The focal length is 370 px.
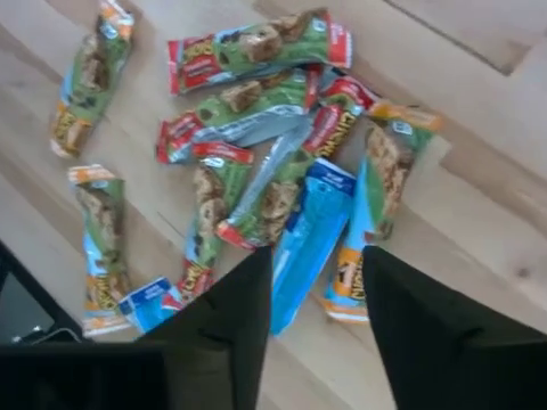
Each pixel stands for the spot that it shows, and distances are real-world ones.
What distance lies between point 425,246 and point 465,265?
2.4 cm

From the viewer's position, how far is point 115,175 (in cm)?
31.1

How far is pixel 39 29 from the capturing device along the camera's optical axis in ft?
1.067

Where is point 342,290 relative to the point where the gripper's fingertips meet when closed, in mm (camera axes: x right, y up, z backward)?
(26, -34, -112)

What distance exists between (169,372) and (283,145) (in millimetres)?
210

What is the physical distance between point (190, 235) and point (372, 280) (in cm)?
18.9

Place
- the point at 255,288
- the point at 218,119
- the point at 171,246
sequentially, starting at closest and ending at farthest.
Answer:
the point at 255,288 → the point at 218,119 → the point at 171,246

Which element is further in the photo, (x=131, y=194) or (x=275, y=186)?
(x=131, y=194)

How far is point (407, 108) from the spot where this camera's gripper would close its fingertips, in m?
0.130

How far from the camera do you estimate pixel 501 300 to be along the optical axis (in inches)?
8.06

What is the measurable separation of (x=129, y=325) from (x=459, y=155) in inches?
10.93

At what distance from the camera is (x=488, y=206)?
0.201 metres

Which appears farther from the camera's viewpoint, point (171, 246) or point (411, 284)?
point (171, 246)

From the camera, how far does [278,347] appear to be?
269mm

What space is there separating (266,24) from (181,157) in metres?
0.103

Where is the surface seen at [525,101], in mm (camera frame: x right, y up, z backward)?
(133, 54, -187)

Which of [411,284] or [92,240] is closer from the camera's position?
[411,284]

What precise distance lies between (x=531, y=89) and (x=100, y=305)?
0.328 m

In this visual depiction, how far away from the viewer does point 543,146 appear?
0.613ft

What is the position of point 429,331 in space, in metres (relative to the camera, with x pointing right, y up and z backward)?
(0.029, -0.024, -0.068)

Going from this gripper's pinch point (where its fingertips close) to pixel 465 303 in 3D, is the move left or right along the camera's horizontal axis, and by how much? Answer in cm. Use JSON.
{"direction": "right", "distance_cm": 2.2}

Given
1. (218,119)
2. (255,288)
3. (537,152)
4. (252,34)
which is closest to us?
(255,288)

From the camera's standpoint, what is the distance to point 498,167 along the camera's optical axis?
197 millimetres

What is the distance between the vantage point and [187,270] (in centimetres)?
26.8

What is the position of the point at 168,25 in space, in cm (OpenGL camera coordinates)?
(-7.7, 13.1, -27.1)

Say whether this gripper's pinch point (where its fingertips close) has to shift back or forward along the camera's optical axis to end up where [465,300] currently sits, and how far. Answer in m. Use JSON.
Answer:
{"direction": "back", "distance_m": 0.037}

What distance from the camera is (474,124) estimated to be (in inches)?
7.83
